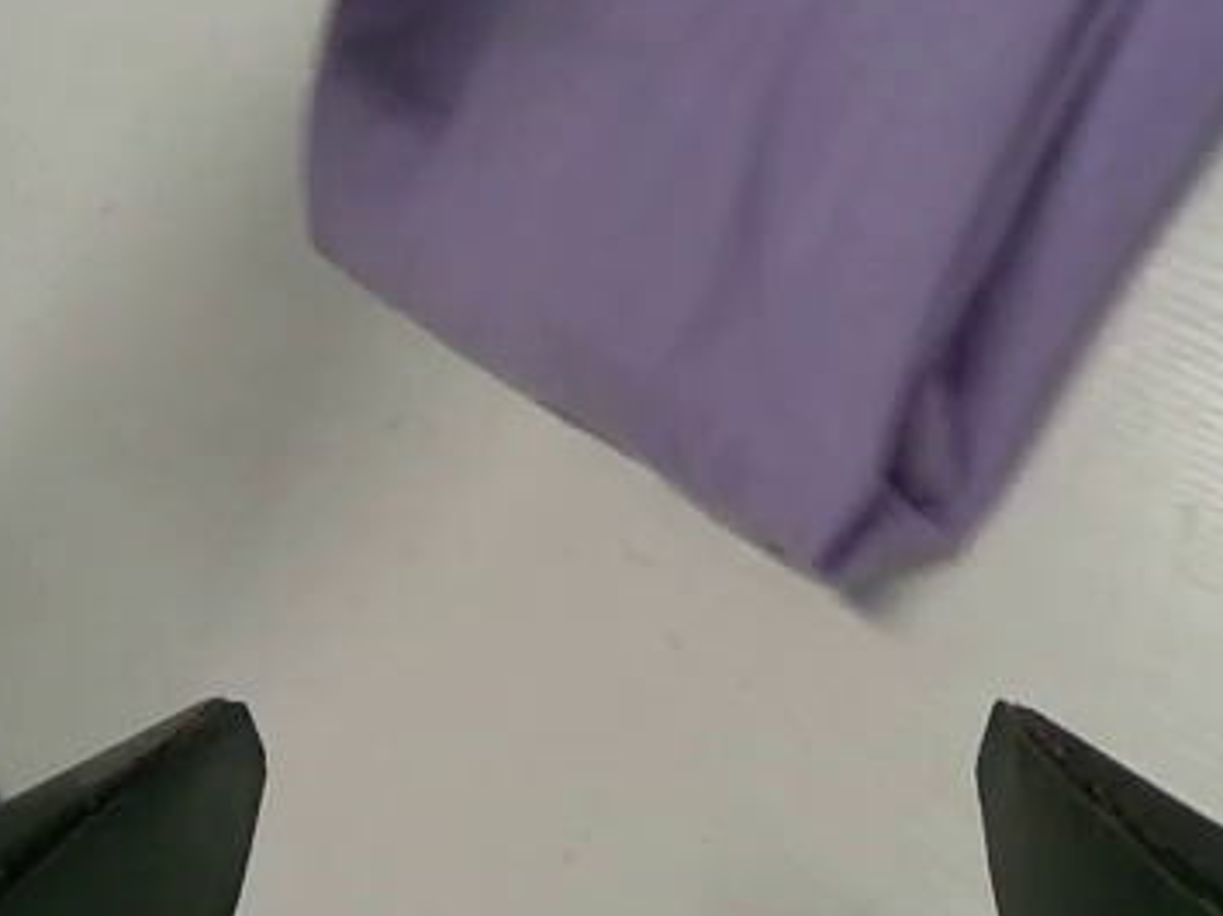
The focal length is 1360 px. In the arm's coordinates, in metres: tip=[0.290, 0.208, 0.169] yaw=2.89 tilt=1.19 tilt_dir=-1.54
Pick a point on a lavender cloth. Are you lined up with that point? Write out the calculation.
Lavender cloth: at (779, 153)
Spot straight below the gripper: (1081, 806)
Offset right in the image ≈ -0.046 m
Offset up in the image ≈ 0.142 m
Image right, in the arm's axes = (cos(yaw), sin(yaw)) = (cos(2.89), sin(2.89)) = (-0.969, 0.249)
Image up, in the arm's axes = (-sin(yaw), cos(yaw)) = (-0.249, -0.969)
Move = offset right × image right + offset up × image up = -0.046 × (-0.969, 0.249) + 0.142 × (-0.249, -0.969) = (0.009, -0.149) m
New position = tip + move = (0.290, 0.208) + (0.009, -0.149) = (0.299, 0.059) m
Length of the move = √(0.009² + (-0.149)²) = 0.149 m
Lined up (within 0.02 m)? 0.149 ≥ 0.02, so no
